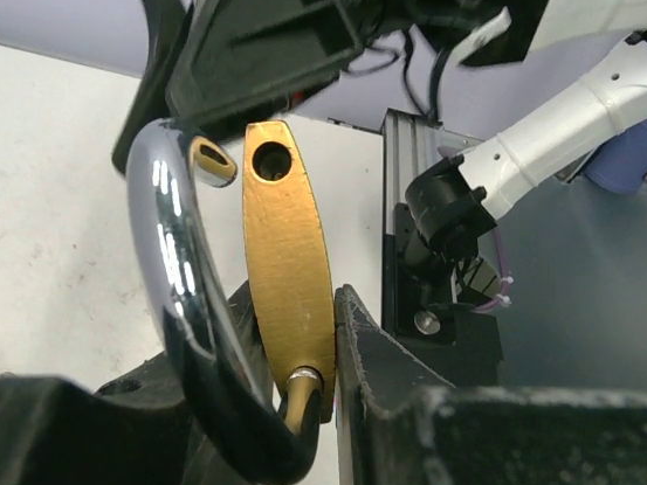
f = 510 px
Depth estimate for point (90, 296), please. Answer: 0.500 m
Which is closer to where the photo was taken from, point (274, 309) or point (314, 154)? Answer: Point (274, 309)
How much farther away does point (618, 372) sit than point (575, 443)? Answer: 0.564 m
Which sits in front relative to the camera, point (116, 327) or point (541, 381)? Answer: Point (116, 327)
